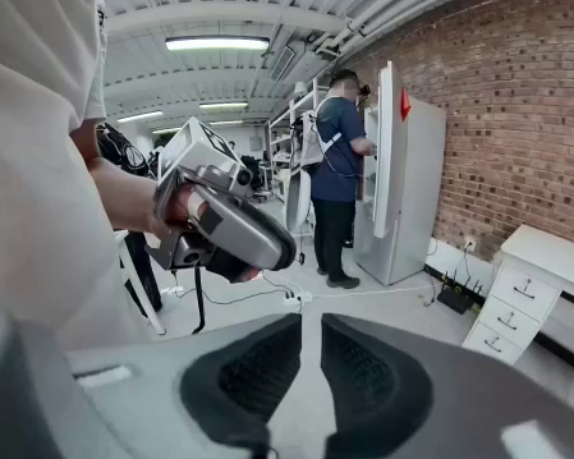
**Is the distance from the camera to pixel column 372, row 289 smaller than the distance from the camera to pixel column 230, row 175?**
no

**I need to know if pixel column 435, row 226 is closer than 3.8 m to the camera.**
yes

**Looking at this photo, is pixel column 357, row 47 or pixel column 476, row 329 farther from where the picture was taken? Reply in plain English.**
Of pixel column 357, row 47 and pixel column 476, row 329, the more distant from the viewpoint is pixel column 357, row 47.

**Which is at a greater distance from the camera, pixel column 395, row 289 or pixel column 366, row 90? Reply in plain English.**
Of pixel column 395, row 289 and pixel column 366, row 90, the more remote from the camera is pixel column 366, row 90.

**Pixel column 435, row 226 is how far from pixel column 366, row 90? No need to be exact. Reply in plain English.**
Measured in 3D, the distance from pixel column 366, row 90 to pixel column 435, row 226 is 1.9 m.

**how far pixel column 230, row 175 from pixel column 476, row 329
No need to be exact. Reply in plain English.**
Pixel column 230, row 175 and pixel column 476, row 329 are 1.4 m apart.

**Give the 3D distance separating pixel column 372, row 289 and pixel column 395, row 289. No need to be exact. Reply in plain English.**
Going straight from pixel column 372, row 289 to pixel column 395, row 289 covers 0.2 m.

